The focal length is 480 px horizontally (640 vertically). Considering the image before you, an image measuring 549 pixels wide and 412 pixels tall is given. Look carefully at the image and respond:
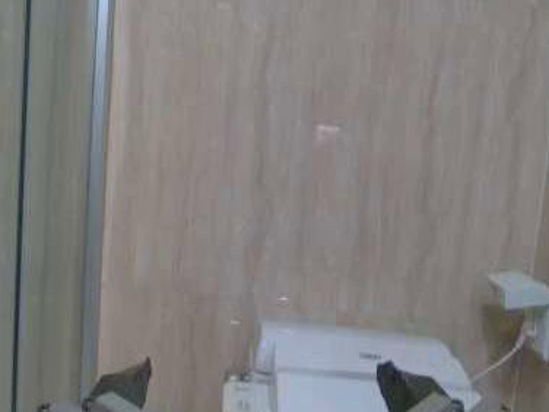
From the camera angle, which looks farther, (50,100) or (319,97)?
(319,97)

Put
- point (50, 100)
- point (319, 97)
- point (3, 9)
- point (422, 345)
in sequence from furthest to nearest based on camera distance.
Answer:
1. point (319, 97)
2. point (422, 345)
3. point (50, 100)
4. point (3, 9)

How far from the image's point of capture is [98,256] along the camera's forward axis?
109.0 centimetres

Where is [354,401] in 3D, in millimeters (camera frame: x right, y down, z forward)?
(140, 262, 839)

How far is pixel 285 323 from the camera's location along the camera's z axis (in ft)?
3.75

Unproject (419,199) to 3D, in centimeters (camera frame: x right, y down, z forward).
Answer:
(35.4, -0.9, 118.1)

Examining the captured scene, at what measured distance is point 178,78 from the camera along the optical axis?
1105mm

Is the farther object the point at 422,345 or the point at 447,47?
the point at 447,47

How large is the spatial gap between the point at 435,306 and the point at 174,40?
2.643ft

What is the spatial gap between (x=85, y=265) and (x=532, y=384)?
43.94 inches

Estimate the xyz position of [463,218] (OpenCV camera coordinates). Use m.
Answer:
(0.467, 0.026, 1.199)

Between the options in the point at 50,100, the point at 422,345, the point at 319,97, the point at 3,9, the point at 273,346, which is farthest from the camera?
the point at 319,97

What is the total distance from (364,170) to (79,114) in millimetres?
668

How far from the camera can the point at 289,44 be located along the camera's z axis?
112.3 cm

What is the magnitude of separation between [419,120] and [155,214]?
657 mm

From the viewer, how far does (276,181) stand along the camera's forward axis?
113.8cm

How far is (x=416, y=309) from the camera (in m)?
1.20

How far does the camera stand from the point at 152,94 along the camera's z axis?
3.613ft

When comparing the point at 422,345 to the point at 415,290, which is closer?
the point at 422,345

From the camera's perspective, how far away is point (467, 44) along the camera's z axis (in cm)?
117.8

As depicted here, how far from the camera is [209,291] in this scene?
1.14 metres

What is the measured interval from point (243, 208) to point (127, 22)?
1.386 feet

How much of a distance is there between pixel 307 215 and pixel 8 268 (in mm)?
662
